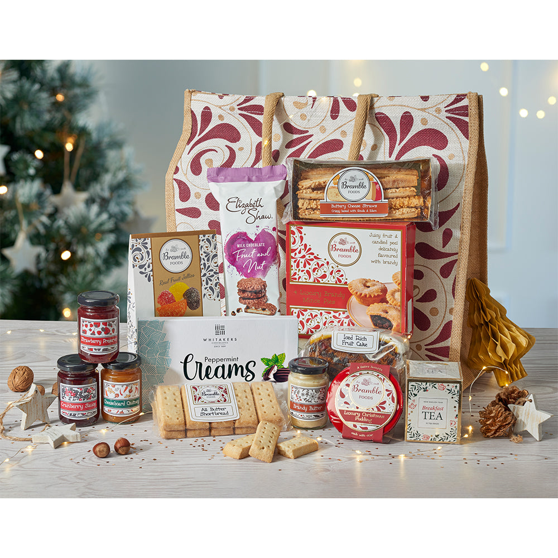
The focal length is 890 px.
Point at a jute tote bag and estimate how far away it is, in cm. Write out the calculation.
Location: (355, 141)
Endpoints: (185, 105), (484, 239)
Span in pixels = sqrt((484 - 185)^2 + (239 - 105)^2) = 328 px
Real span: about 43.0 cm
Distance = focal length * real span / span in pixels = 890 * 43.0 / 328 = 116.7 cm
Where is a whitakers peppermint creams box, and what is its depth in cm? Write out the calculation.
Location: (213, 349)
Endpoints: (140, 356), (297, 342)
Span in pixels = sqrt((297 - 140)^2 + (356 - 342)^2) = 158 px
Real span: about 19.1 cm
Distance = focal length * real span / span in pixels = 890 * 19.1 / 158 = 107.6 cm
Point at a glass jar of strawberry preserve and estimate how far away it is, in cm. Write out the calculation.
Location: (98, 326)
Endpoints: (98, 290), (99, 362)
Span in pixels = sqrt((99 - 98)^2 + (362 - 290)^2) = 72 px
Real span: about 8.1 cm
Distance = focal length * real span / span in pixels = 890 * 8.1 / 72 = 100.1 cm
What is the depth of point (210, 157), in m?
1.206
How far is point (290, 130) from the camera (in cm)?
119.7
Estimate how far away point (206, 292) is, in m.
1.123
